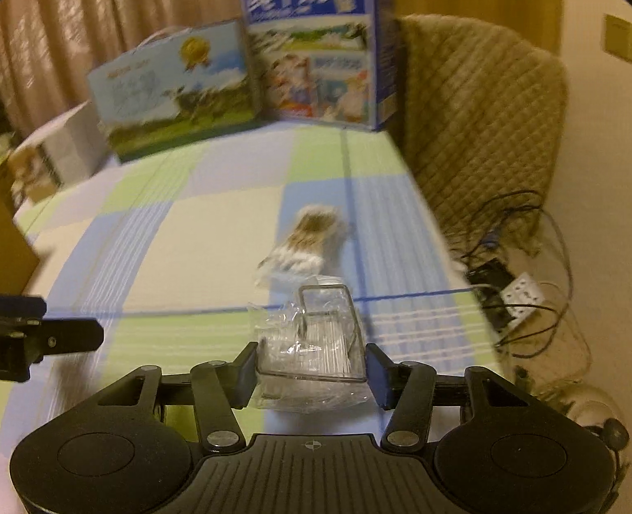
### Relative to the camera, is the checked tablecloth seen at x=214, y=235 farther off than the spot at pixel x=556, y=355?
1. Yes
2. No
2

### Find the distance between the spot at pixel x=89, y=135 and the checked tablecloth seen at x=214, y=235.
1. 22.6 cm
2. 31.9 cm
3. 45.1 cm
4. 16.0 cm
3

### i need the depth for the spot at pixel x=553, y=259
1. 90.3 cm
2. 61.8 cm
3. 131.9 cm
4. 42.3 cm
2

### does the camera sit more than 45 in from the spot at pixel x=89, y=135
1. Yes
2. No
2

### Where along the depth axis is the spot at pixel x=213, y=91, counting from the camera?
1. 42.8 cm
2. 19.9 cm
1

